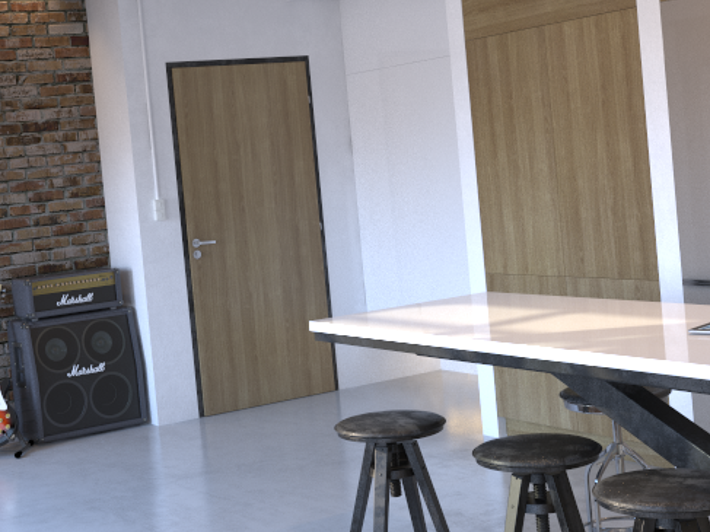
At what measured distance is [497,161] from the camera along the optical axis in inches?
251

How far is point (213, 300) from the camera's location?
774 cm

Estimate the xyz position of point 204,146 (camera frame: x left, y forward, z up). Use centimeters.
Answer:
(90, 768, 72)

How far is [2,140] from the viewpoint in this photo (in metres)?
7.44

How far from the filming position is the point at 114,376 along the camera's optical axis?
750 cm

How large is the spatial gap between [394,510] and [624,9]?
2.33 metres

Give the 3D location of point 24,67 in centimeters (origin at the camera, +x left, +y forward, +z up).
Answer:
(197, 751, 118)

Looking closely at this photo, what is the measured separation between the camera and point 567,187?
6.01 m

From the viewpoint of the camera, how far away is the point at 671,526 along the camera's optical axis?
317 centimetres

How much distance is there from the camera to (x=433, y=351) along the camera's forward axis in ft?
13.4

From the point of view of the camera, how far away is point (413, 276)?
795cm

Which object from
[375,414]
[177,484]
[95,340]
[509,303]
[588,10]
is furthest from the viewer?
[95,340]

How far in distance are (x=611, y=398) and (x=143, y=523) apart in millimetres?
2362

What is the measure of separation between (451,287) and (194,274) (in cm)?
151

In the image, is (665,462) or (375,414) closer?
(375,414)

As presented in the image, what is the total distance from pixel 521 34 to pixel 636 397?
2.64 metres

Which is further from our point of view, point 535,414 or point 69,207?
point 69,207

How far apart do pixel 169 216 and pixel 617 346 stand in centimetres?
441

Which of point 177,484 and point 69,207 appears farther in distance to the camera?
point 69,207

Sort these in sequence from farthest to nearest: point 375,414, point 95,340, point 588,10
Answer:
1. point 95,340
2. point 588,10
3. point 375,414

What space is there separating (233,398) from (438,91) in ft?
7.24

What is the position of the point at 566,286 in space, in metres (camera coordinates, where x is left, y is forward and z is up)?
(-0.97, 6.10, -0.09)

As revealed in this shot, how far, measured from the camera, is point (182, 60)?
7.60 m
